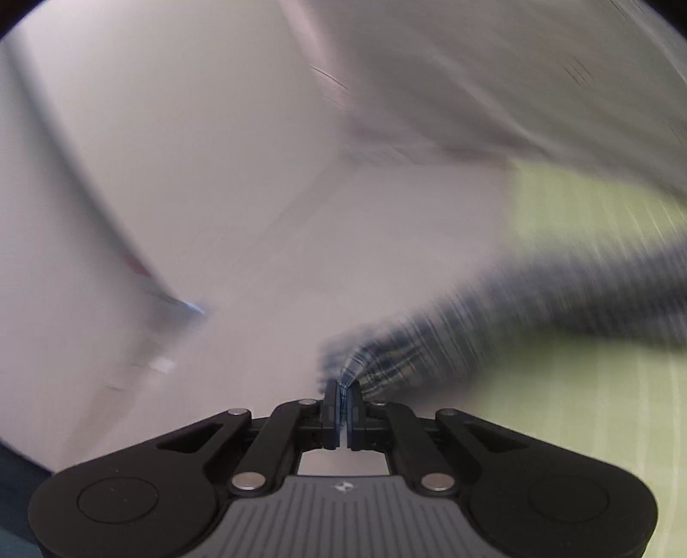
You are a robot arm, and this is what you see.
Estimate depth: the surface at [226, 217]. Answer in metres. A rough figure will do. approximately 0.34m
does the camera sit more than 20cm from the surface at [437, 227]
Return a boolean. true
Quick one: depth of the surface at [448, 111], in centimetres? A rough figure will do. approximately 41cm
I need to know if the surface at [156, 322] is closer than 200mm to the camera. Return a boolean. false
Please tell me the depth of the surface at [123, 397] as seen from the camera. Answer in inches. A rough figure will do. approximately 11in
